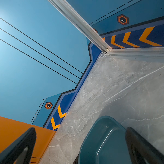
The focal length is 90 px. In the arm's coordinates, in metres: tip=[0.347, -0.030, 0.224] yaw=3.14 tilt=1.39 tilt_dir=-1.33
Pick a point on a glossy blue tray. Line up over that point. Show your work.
Glossy blue tray: at (102, 142)
Where the gripper would land: (160, 155)
Gap right in the picture ≈ -0.134 m
Gap up in the picture ≈ 0.047 m
Picture right, in the arm's axes = (cos(yaw), sin(yaw)) = (cos(3.14), sin(3.14)) = (-1.000, 0.002)
Picture up, in the arm's axes = (-sin(yaw), cos(yaw)) = (-0.002, -1.000)
Move = gap right × picture right + gap up × picture up = -0.134 × (-1.000, 0.002) + 0.047 × (-0.002, -1.000) = (0.134, -0.047) m
Goal = tip + move = (0.347, -0.030) + (0.134, -0.047) = (0.481, -0.077) m
Distance to move = √(0.134² + (-0.047)²) = 0.142 m
Lined up before moving (within 0.02 m)? 0.142 ≥ 0.02, so no
